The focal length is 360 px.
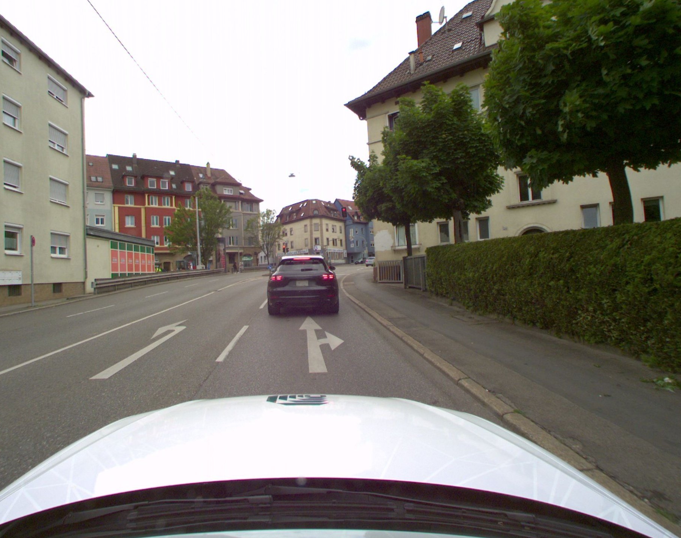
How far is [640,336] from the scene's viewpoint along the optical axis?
4722 millimetres

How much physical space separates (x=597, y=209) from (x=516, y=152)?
12.3 meters

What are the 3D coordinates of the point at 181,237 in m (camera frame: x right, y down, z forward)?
(-18.95, -3.70, 40.75)

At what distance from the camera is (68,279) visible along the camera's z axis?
1836 cm

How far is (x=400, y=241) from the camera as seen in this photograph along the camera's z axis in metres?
19.4

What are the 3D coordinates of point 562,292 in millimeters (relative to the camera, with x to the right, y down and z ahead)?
(3113, 313, 5751)

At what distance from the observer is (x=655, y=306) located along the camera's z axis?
4404 mm

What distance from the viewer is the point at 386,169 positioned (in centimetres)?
1031

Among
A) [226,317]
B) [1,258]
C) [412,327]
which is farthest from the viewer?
[1,258]

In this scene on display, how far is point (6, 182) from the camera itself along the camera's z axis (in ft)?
47.1

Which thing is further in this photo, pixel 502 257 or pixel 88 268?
pixel 88 268

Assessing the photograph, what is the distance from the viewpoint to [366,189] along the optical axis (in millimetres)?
13813

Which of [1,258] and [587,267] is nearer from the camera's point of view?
[587,267]

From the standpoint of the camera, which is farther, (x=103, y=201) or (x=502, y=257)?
(x=103, y=201)

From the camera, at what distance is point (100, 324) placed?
8986 millimetres

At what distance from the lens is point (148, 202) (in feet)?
184

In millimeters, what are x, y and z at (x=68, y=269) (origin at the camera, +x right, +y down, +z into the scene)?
(-15176, 80, 18377)

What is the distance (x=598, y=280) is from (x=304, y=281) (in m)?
5.97

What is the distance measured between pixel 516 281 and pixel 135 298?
1579cm

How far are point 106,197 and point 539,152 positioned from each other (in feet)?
203

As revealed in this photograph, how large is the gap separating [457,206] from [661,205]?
9.47 m

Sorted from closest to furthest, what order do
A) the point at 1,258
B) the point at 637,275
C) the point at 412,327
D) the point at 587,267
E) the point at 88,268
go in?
the point at 637,275
the point at 587,267
the point at 412,327
the point at 1,258
the point at 88,268

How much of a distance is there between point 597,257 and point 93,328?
9931 mm
